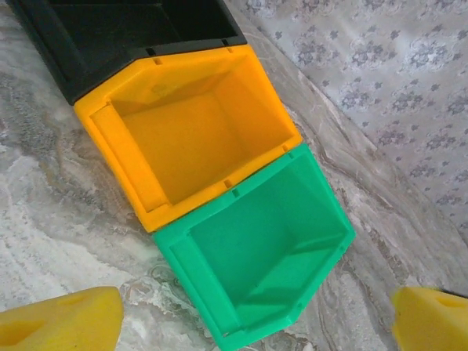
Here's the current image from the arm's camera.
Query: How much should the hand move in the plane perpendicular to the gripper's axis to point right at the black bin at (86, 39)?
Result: 6.7 inches to the left, 3.0 inches up
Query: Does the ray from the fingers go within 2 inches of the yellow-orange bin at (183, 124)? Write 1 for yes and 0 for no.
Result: 0
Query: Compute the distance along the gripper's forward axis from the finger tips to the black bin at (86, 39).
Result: 10.3 inches
